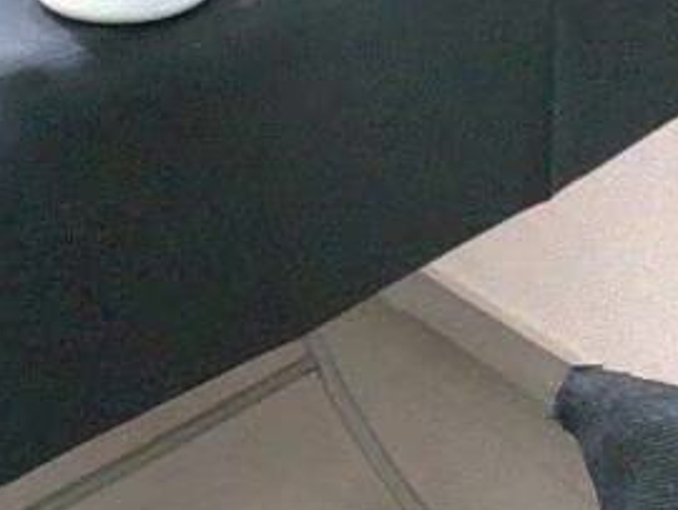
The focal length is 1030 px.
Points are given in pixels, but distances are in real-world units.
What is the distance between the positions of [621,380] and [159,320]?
197mm

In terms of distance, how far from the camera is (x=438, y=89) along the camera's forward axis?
1.081 ft

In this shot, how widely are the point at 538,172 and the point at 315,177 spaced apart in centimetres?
10.7

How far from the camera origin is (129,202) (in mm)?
265

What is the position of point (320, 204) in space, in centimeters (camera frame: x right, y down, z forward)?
(-0.6, -1.5, 31.1)

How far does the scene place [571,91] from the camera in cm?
37.5

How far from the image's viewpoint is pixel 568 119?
1.247 ft

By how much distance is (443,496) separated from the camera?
982mm

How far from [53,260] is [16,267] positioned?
11 millimetres

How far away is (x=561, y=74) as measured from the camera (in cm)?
36.8

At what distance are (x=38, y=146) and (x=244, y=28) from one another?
67mm

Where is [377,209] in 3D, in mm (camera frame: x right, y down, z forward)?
(12, -14, 329)

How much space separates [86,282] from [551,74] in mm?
183

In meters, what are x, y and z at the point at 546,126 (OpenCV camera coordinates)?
(0.071, -0.044, 0.373)

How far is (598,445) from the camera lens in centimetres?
10.1

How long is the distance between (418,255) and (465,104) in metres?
0.051

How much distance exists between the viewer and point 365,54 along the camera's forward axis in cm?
30.4

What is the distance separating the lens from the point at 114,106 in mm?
254
